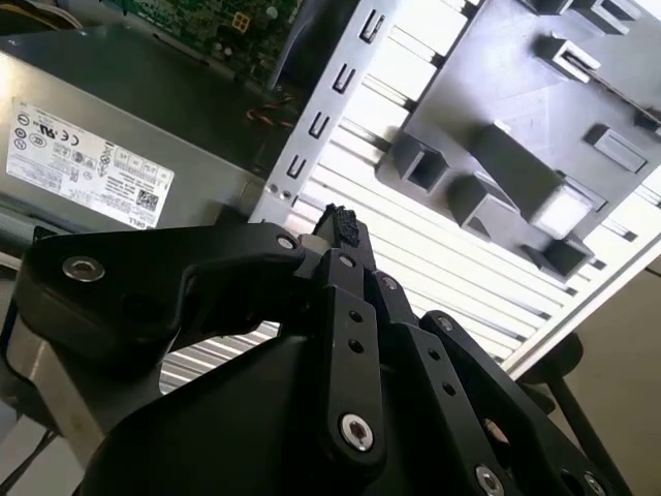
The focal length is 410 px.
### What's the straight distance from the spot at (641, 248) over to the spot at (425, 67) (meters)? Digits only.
0.298

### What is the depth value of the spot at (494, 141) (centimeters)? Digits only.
32.9

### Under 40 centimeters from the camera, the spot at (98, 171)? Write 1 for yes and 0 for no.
1

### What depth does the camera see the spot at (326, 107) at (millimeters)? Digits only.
176

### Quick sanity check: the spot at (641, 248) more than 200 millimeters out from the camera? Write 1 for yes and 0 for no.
1

